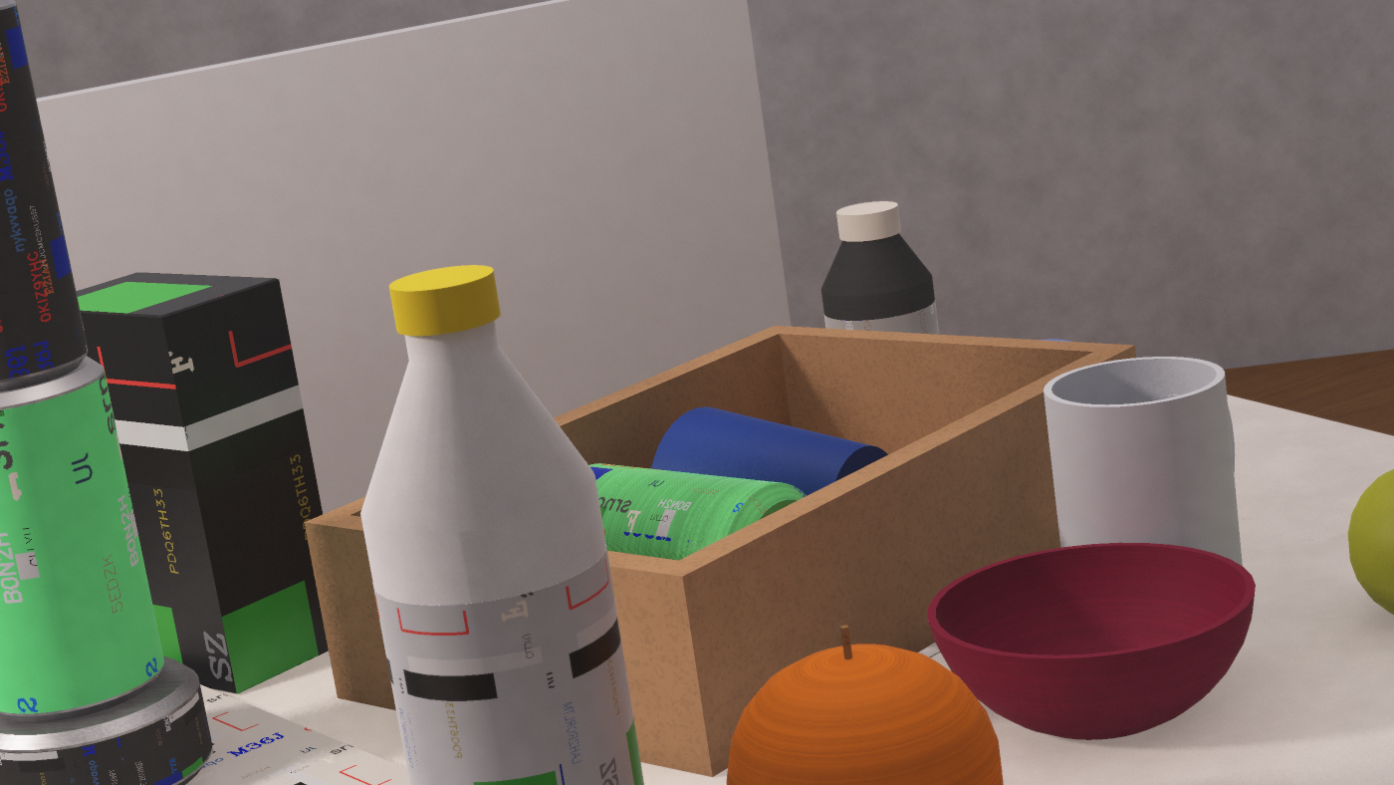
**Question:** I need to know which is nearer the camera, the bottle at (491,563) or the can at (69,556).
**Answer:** the bottle

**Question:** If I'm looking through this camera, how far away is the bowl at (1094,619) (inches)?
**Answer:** 36.7 inches

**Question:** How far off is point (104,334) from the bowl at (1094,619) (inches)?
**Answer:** 16.3 inches

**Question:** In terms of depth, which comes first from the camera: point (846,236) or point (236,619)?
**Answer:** point (236,619)

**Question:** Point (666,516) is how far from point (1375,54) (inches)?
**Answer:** 104.6 inches

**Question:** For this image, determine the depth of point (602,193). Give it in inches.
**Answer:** 63.3 inches

